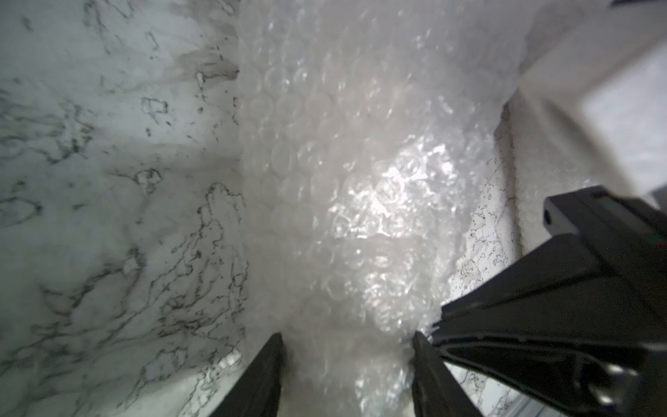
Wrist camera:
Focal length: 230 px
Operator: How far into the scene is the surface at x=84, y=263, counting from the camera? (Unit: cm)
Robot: 8.4cm
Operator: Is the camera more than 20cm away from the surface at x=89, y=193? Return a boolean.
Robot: false
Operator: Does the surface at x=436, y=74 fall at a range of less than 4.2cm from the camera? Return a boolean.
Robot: false
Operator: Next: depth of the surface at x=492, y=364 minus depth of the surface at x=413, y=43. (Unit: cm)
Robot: 3.2cm
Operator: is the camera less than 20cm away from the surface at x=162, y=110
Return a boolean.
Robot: true
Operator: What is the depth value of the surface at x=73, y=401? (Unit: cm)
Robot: 8.5cm
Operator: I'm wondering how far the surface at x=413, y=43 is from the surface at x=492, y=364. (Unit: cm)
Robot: 11.8cm
